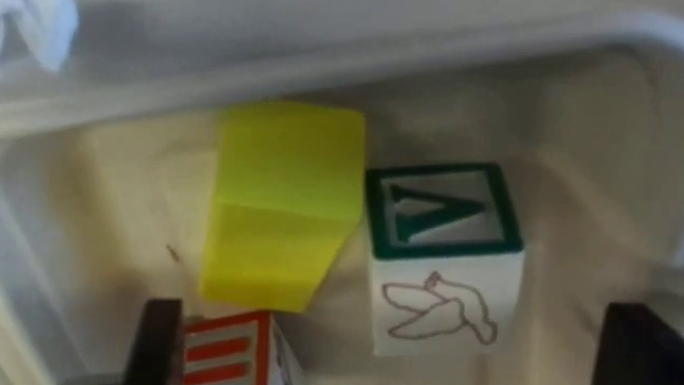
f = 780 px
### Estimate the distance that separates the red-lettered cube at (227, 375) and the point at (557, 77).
10.3 centimetres

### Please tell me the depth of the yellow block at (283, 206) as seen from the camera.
16.3 centimetres

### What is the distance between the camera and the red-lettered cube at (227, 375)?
19.2 centimetres

